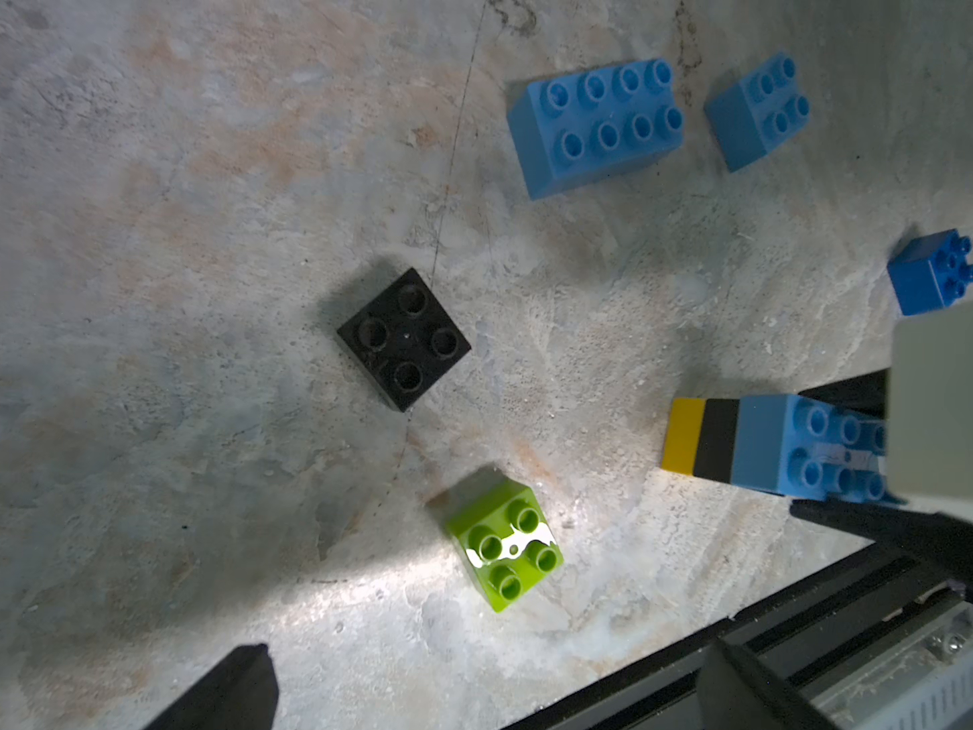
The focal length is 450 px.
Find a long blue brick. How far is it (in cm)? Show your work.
Location: (594, 124)
Edge pixels: (515, 146), (674, 100)
Apparent span = sqrt((674 - 515)^2 + (146 - 100)^2) = 166 px
Physical span ≈ 6.6 cm
Distance = focal length * physical span / apparent span = 450 * 6.6 / 166 = 17.9 cm
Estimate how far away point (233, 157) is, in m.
0.143
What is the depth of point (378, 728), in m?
0.166
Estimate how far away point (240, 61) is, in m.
0.143
